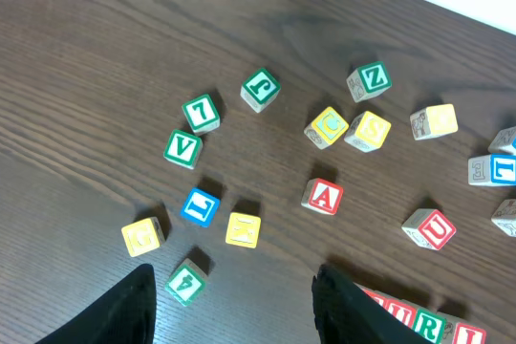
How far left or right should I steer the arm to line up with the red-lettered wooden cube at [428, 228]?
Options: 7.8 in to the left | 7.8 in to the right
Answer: 7.8 in to the right
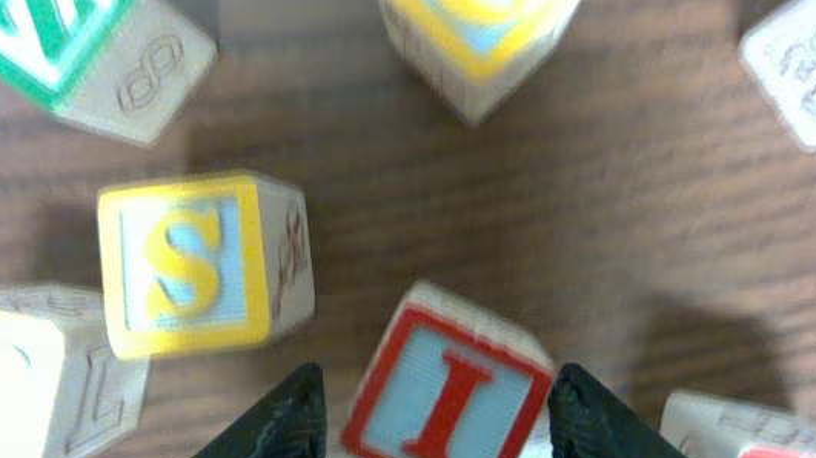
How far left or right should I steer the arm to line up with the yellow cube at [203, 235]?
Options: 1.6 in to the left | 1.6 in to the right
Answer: 1.6 in to the left
